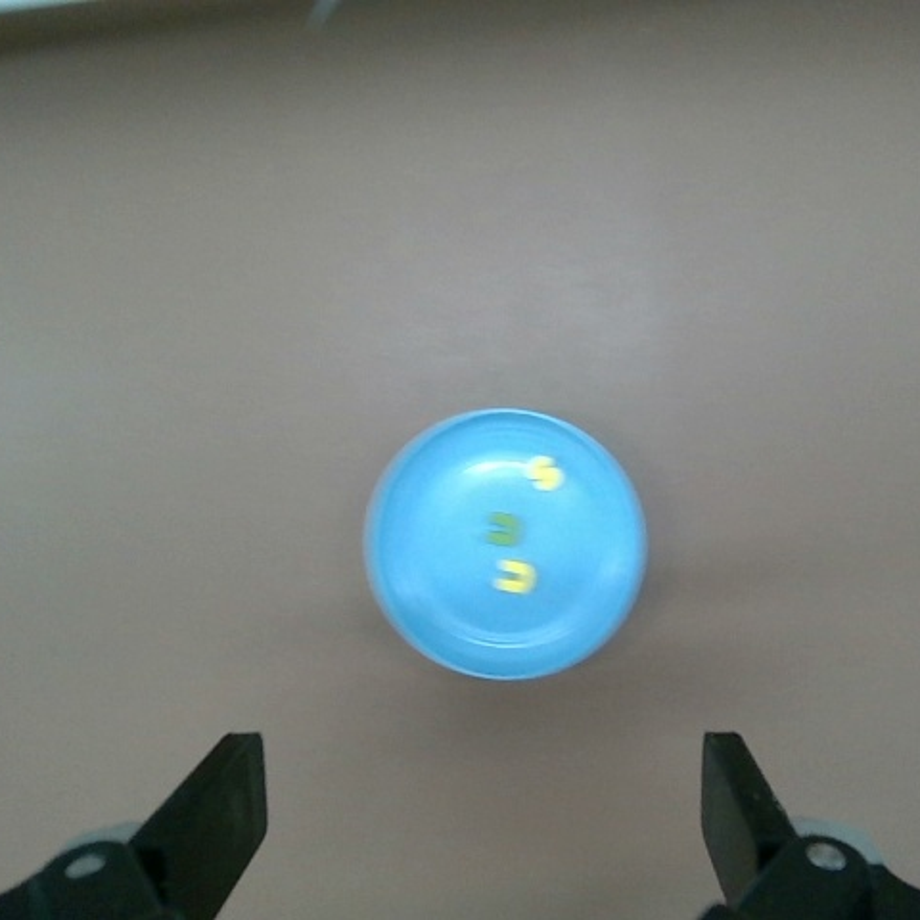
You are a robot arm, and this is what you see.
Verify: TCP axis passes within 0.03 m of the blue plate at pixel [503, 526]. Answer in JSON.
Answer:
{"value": true}
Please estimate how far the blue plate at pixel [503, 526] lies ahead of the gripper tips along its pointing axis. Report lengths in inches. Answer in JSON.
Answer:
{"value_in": 15.4}
